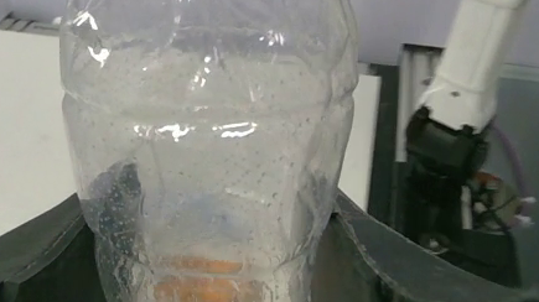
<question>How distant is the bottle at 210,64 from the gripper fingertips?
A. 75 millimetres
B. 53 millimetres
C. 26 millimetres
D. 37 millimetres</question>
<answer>A</answer>
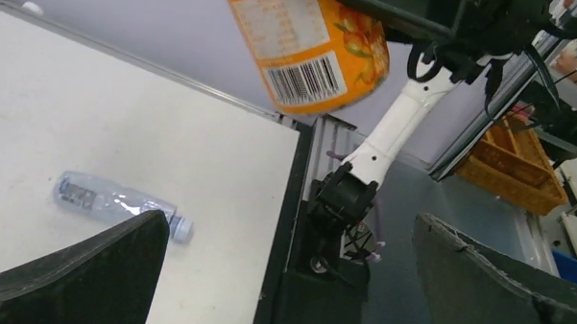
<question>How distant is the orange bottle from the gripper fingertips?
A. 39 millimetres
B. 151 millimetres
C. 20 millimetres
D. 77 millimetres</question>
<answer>D</answer>
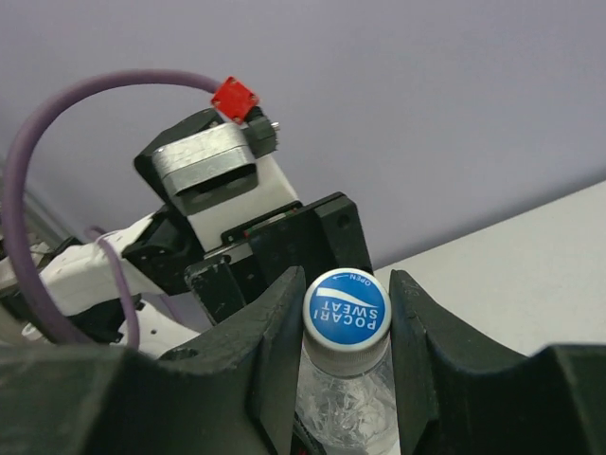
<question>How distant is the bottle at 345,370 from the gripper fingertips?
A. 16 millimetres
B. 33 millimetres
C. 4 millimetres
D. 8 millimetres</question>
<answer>B</answer>
